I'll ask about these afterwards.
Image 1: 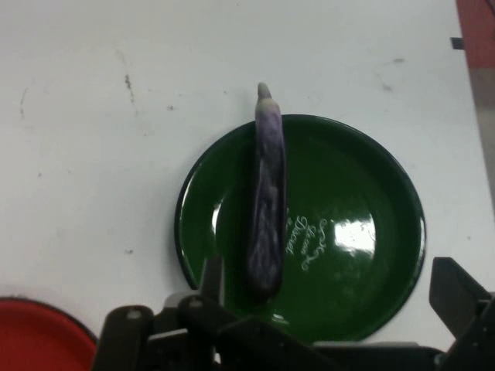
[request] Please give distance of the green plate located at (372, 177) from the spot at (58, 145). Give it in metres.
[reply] 0.318 m
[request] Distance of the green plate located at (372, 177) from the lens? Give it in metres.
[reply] 0.454 m
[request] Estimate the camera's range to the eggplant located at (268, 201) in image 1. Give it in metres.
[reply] 0.410 m
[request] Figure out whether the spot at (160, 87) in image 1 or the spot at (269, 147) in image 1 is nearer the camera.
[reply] the spot at (269, 147) in image 1
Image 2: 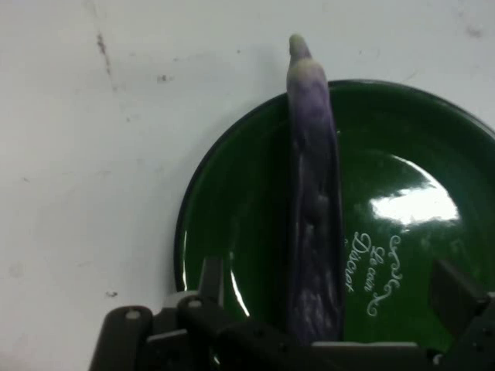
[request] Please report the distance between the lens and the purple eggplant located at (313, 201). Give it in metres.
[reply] 0.268 m
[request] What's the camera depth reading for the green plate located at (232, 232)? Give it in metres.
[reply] 0.302 m
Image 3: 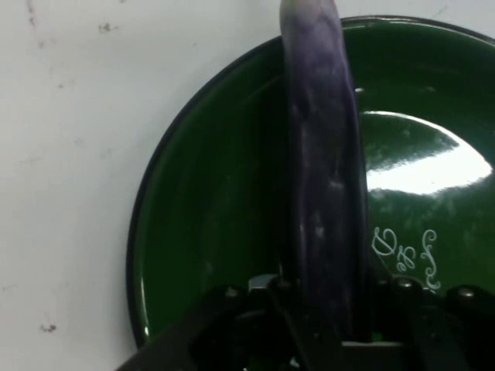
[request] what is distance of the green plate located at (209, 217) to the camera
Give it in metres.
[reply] 0.222 m
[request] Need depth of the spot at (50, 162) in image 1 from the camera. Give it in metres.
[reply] 0.477 m
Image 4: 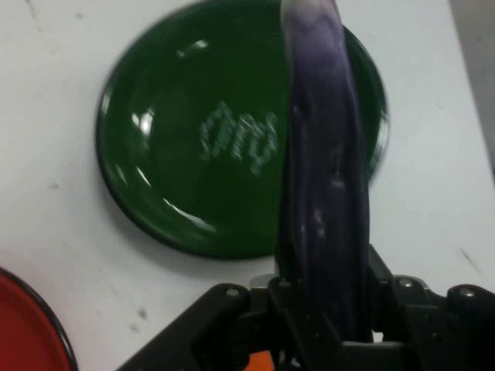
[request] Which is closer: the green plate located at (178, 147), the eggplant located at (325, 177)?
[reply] the eggplant
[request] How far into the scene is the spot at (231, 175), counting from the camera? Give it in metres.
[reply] 0.367 m
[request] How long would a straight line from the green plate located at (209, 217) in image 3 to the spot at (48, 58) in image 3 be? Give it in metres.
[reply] 0.126 m
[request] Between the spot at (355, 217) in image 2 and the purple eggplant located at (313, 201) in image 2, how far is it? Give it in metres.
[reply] 0.050 m
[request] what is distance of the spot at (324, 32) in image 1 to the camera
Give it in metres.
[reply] 0.539 m
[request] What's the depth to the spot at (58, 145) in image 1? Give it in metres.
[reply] 0.484 m
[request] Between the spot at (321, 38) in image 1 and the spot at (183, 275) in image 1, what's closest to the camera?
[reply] the spot at (183, 275) in image 1
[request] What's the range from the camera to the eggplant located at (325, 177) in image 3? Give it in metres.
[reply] 0.183 m
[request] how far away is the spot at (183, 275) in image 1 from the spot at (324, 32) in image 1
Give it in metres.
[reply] 0.317 m
